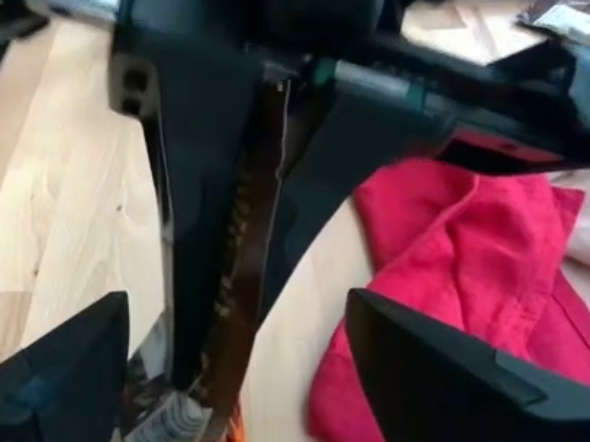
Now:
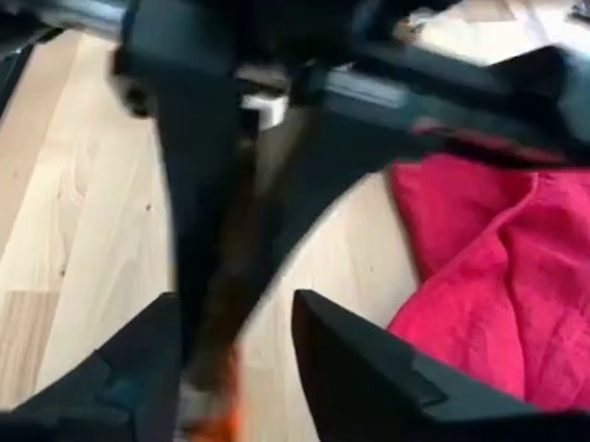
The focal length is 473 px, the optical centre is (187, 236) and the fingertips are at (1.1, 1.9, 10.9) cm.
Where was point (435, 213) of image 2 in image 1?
[390, 211]
